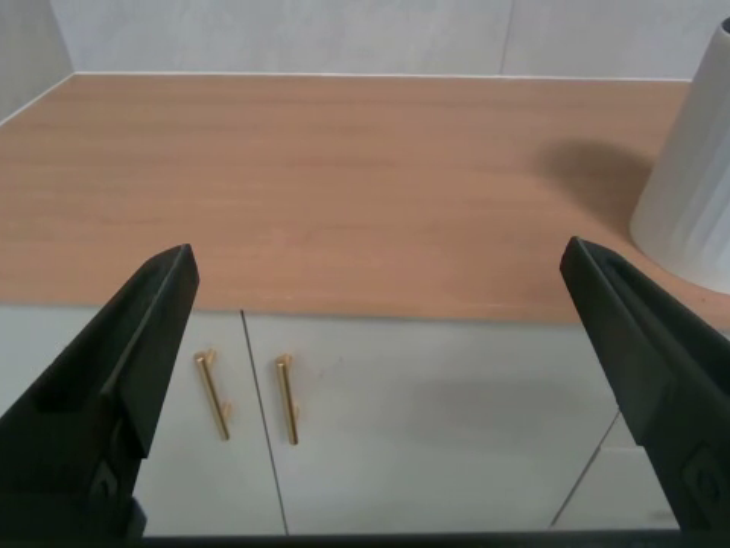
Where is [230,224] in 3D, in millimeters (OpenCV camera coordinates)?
(-143, -52, 516)

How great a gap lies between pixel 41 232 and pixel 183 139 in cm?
24.9

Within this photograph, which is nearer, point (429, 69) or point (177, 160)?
point (177, 160)

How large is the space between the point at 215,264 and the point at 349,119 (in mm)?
385

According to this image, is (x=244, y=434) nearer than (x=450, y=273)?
No

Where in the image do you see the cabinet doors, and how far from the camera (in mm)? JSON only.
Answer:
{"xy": [438, 426], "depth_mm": 589}

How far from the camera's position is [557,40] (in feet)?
2.873

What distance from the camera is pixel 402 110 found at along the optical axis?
31.05 inches

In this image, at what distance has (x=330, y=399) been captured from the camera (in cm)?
55.3

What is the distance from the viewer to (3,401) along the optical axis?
56.8cm

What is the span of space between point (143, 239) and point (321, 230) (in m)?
0.181

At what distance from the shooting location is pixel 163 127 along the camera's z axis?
0.717 m

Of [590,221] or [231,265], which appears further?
[590,221]

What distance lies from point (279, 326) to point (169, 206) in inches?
7.83

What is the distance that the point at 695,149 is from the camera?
42.6 centimetres

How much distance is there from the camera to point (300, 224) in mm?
520

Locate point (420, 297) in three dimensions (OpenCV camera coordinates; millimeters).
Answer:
(47, 21, 438)

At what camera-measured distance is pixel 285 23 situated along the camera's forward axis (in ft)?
2.806
